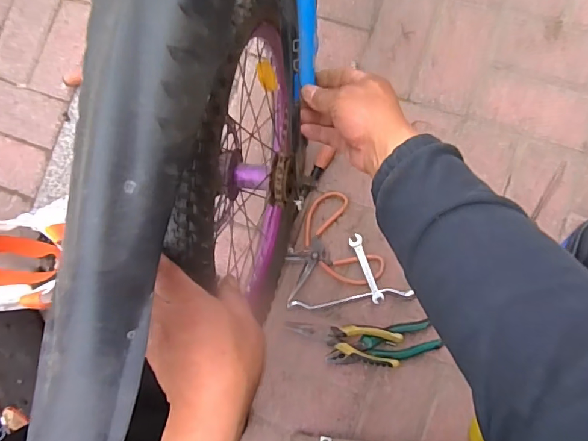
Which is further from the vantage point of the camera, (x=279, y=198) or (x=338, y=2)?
(x=338, y=2)

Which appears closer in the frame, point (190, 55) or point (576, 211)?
point (190, 55)

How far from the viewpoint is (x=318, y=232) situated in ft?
2.57

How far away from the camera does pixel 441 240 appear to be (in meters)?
0.35

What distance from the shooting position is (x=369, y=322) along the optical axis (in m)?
0.77

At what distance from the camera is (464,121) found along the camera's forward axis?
0.79 meters

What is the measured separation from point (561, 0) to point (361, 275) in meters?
0.58

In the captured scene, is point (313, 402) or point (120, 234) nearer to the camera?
point (120, 234)

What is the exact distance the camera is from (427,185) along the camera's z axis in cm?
37.1

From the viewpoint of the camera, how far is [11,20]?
2.743 feet

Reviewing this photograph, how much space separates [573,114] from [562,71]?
0.251 feet

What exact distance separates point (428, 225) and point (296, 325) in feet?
1.50

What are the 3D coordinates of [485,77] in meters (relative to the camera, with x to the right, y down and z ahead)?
(0.323, -0.242, 0.794)

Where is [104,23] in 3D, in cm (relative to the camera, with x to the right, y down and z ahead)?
(-11.3, -11.7, 26.0)

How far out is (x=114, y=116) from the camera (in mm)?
255

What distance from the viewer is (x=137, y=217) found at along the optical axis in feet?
0.86

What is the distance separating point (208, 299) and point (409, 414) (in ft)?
1.82

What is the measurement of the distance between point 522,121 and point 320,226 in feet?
1.24

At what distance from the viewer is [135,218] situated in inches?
10.33

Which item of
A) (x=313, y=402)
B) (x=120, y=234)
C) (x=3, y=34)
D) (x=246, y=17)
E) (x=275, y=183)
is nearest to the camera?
(x=120, y=234)

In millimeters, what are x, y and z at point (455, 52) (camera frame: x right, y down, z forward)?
(277, -289, 801)

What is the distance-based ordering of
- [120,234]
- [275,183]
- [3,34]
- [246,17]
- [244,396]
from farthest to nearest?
1. [3,34]
2. [275,183]
3. [246,17]
4. [244,396]
5. [120,234]

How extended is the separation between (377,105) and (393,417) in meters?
0.55
